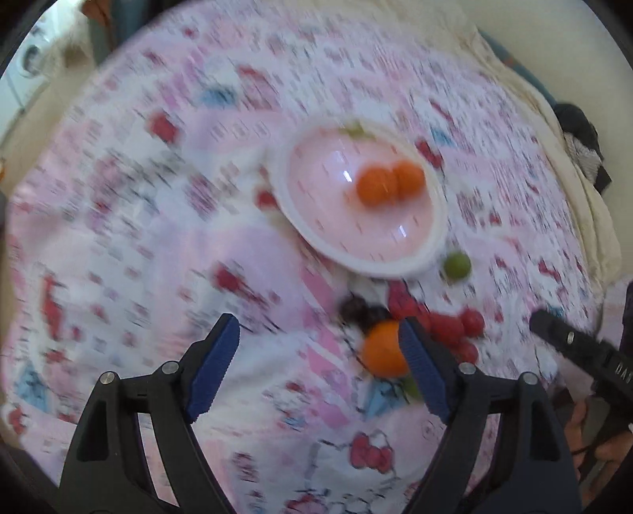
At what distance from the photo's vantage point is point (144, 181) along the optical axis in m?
0.177

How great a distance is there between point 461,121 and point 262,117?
37.0 cm

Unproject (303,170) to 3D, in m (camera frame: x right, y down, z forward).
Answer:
(-0.015, -0.083, 0.234)

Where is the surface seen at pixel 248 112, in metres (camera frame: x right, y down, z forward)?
(-0.075, -0.152, 0.221)

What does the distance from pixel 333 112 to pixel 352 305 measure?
0.741ft

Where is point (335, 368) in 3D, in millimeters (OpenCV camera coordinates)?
(13, 85, 166)

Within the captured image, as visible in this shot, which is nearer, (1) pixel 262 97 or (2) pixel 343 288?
(2) pixel 343 288

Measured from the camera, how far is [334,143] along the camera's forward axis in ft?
0.847

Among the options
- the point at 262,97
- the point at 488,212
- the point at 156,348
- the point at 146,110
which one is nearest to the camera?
the point at 156,348

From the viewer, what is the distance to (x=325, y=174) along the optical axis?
0.246 m

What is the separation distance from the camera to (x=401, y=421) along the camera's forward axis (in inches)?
6.39

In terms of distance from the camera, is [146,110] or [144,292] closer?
[144,292]

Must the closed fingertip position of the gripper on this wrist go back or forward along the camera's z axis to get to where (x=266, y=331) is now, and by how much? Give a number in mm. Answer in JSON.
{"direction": "forward", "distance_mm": 43}

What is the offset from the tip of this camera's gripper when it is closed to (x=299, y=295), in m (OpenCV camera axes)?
(-0.014, -0.001, 0.060)

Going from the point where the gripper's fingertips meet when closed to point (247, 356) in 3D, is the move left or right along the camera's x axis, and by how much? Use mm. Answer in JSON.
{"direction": "left", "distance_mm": 51}

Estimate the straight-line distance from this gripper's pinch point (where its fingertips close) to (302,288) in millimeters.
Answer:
64

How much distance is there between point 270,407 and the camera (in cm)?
14.1

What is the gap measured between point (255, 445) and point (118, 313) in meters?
0.134

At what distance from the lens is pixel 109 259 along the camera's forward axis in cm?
13.3

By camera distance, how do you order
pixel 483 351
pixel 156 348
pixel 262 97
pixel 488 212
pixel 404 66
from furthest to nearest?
pixel 404 66, pixel 488 212, pixel 262 97, pixel 483 351, pixel 156 348

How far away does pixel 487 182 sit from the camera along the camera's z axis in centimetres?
30.4

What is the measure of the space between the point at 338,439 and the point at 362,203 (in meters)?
0.217

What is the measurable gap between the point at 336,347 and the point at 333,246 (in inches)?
3.33

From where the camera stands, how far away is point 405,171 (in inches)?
9.27

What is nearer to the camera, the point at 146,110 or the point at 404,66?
the point at 146,110

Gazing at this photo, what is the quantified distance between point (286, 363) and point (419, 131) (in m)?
0.327

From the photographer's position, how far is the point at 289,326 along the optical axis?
18.1 cm
